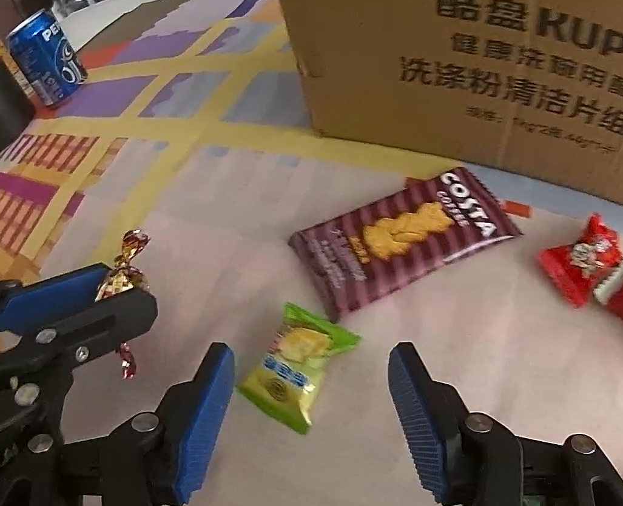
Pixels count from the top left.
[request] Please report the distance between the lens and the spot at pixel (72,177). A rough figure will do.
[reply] 9 in
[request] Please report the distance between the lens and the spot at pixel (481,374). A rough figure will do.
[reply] 5 in
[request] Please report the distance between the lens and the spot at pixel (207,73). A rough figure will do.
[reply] 11 in
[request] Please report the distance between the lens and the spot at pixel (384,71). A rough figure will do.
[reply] 6 in
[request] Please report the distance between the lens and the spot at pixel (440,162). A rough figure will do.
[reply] 7 in
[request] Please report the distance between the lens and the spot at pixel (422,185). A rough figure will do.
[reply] 6 in
